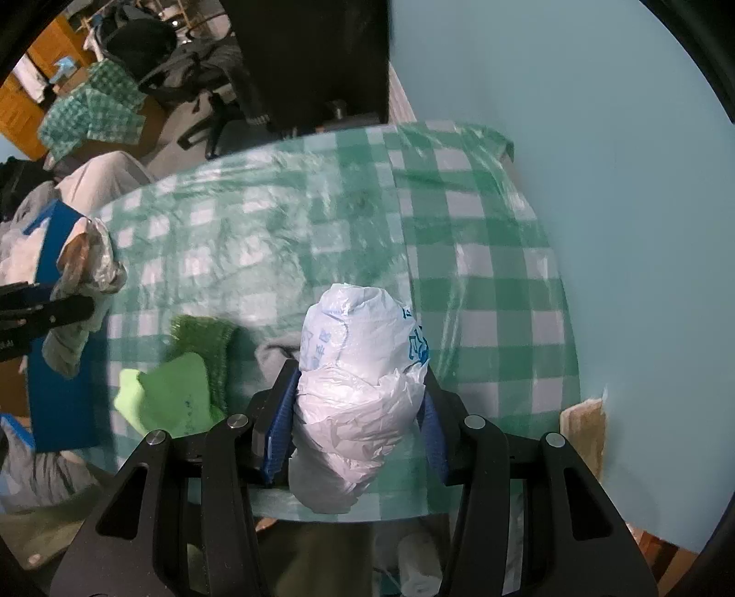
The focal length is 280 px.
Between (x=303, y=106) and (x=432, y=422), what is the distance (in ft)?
3.78

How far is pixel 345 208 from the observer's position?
10.13 inches

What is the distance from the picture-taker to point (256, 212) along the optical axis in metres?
0.27

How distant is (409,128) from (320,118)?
90.8 cm

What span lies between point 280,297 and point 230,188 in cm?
14.8

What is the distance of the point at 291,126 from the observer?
3.287 feet

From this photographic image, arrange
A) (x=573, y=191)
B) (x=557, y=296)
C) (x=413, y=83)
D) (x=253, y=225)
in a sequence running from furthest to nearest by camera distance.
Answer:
(x=413, y=83), (x=253, y=225), (x=557, y=296), (x=573, y=191)

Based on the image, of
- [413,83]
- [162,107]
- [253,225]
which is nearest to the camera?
[253,225]

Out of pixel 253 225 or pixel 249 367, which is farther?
pixel 253 225

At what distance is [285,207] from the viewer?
0.867 ft

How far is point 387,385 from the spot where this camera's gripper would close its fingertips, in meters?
0.05

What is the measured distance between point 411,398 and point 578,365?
8.67 inches

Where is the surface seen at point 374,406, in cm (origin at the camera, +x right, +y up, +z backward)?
(0.5, -3.4, -8.3)

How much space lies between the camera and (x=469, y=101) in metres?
0.30

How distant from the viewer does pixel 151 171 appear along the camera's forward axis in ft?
4.07

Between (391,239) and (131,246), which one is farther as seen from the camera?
(131,246)

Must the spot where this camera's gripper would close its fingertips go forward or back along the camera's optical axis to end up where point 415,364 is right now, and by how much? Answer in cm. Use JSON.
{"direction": "back", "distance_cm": 3.3}

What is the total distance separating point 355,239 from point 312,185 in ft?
0.25

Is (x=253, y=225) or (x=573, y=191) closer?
(x=573, y=191)

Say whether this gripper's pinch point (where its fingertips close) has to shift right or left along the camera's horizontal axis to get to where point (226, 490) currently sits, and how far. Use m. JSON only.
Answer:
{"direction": "left", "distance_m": 0.030}

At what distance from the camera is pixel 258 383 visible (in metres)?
0.23

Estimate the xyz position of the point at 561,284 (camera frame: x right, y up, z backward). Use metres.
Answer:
(0.194, 0.013, -0.217)

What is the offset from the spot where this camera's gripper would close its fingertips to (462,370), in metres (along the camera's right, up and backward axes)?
(0.085, -0.022, -0.084)

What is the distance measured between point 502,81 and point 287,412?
14.03 inches

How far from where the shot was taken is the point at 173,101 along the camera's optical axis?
30.48 inches

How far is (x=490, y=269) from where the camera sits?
0.757 feet

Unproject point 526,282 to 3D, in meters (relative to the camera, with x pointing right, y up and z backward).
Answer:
(0.154, 0.014, -0.224)
